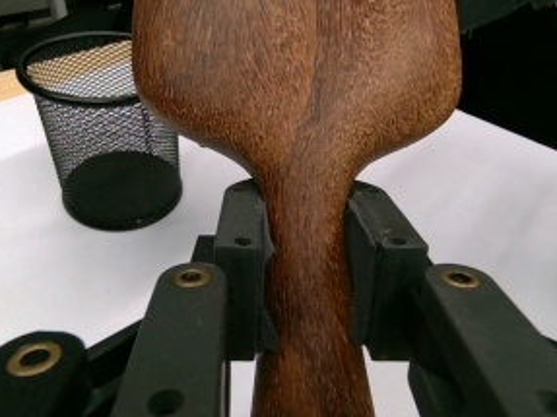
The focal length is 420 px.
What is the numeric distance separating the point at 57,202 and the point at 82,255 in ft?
0.178

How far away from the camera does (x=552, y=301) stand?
27.8 cm

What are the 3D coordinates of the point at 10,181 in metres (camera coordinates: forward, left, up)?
(0.300, 0.193, 0.020)

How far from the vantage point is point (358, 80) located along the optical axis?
0.327 ft

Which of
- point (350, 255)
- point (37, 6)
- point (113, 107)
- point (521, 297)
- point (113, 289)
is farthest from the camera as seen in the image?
point (37, 6)

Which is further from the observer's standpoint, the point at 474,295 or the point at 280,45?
the point at 280,45

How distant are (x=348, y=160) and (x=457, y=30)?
1.77 inches

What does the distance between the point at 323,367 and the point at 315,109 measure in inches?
2.27

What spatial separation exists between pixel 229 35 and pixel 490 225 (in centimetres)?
29.3

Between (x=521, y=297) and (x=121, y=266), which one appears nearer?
(x=121, y=266)

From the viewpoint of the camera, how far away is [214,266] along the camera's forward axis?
0.249 feet

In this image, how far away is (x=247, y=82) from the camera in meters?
0.099

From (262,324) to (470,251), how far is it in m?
0.259

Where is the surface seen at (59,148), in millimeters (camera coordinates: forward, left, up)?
(242, 127, 35)

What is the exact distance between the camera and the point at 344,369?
0.088 m

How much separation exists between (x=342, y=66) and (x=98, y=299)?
0.201 meters

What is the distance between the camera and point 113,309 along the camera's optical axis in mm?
235

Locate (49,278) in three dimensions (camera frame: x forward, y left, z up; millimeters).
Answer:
(245, 135, -41)

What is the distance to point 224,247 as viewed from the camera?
7.8 cm

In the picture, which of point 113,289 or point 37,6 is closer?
point 113,289

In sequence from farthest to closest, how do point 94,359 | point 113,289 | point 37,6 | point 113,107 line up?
point 37,6 → point 113,289 → point 113,107 → point 94,359

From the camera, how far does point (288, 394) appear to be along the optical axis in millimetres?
87

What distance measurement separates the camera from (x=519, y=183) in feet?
1.227
